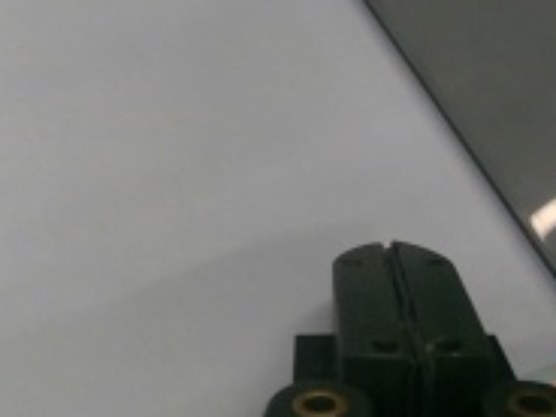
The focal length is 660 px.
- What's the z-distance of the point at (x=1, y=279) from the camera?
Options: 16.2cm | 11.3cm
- 11.3cm
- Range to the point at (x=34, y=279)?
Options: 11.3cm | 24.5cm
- 11.3cm
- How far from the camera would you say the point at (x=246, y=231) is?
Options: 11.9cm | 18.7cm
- 11.9cm
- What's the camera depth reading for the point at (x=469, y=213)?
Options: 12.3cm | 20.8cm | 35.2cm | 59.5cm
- 12.3cm
